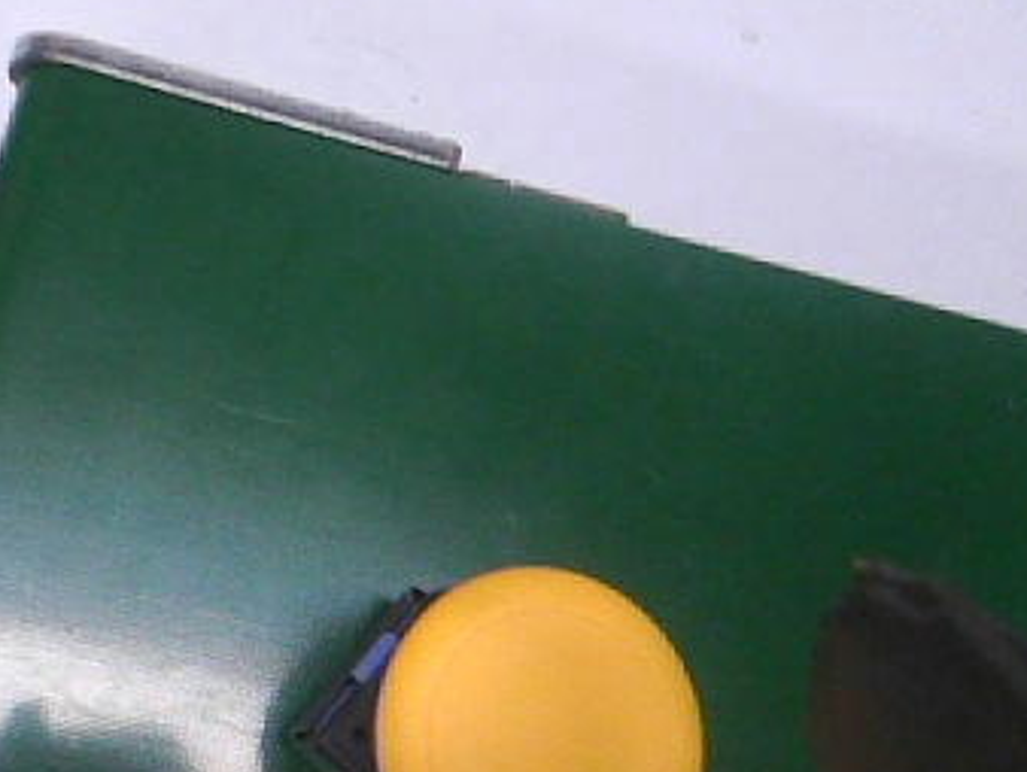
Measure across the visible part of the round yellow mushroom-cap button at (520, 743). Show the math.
True span ~ 4.1 cm
Edge pixels: (378, 743), (703, 743)
Apparent span = 703 - 378 = 325 px
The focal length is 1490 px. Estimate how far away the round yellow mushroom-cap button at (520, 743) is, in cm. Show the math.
Depth = focal length * true span / apparent span = 1490 * 4.1 / 325 = 18.8 cm
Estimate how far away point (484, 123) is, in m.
0.35
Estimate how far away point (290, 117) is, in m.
0.26
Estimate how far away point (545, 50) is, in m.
0.35
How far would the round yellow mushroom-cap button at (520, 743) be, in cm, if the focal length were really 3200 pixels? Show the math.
Depth = focal length * true span / apparent span = 3200 * 4.1 / 325 = 40.4 cm
